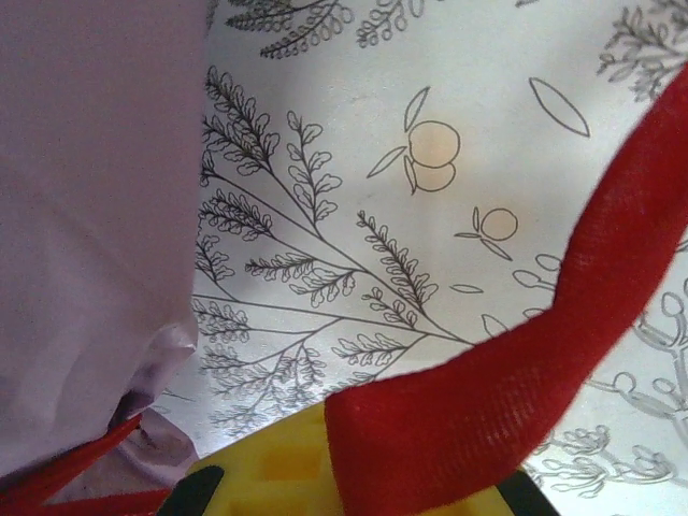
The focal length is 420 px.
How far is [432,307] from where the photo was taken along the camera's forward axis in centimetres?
9.4

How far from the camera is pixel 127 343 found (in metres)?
0.080

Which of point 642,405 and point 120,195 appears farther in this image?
point 642,405

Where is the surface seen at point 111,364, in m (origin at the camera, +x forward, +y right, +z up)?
(0.078, -0.044, -0.020)

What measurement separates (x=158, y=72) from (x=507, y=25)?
58mm

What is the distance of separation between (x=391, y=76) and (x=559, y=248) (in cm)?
4.6

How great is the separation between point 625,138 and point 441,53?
0.034 meters

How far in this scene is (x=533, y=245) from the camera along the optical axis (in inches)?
3.25

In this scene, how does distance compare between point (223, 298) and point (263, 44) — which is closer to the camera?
point (263, 44)

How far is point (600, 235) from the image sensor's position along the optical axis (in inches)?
2.96

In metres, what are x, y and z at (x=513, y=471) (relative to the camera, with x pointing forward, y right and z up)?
(0.061, 0.024, -0.031)

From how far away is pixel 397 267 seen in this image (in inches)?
3.60

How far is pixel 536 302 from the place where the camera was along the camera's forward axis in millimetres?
88

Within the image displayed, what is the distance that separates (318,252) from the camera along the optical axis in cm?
9.4

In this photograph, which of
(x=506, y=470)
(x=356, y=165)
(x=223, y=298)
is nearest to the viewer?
(x=506, y=470)

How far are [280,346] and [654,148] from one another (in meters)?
0.090

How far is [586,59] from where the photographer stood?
0.067 meters
